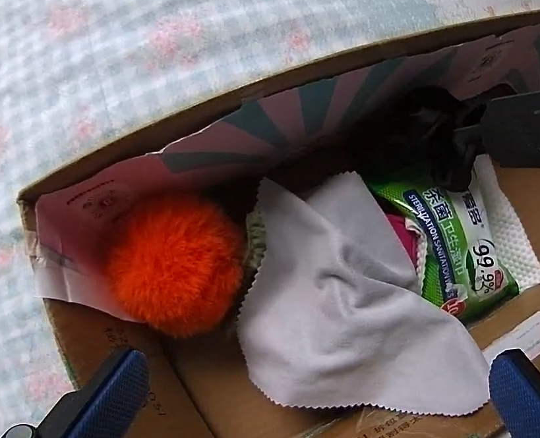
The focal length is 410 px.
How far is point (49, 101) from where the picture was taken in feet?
0.88

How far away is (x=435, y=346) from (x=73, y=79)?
300mm

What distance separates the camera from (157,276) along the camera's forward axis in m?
0.17

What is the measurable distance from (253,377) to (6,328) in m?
0.18

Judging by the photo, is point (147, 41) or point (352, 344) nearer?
point (352, 344)

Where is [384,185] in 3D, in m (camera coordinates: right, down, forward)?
(0.062, -0.019, 0.215)

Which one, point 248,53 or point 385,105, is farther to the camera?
point 248,53

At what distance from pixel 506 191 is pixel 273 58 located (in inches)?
7.31

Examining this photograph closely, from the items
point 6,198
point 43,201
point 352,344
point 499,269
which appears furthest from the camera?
point 6,198

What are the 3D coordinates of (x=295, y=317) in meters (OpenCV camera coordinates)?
(0.011, 0.047, 0.189)

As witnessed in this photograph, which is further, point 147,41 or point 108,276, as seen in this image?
point 147,41

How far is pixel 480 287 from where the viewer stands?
0.663 feet

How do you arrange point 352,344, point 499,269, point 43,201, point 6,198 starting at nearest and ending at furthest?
point 43,201
point 352,344
point 499,269
point 6,198

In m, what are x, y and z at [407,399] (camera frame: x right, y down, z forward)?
(0.065, 0.088, 0.175)

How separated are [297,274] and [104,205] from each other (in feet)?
0.32

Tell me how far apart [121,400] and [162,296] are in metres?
0.08

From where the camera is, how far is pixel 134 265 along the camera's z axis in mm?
176

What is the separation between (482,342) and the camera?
0.631 ft

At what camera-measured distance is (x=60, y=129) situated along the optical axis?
262 mm

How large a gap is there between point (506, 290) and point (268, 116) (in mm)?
170

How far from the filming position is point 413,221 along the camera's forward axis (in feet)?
0.67

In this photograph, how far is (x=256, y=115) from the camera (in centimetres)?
17.6

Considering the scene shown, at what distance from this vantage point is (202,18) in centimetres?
27.6
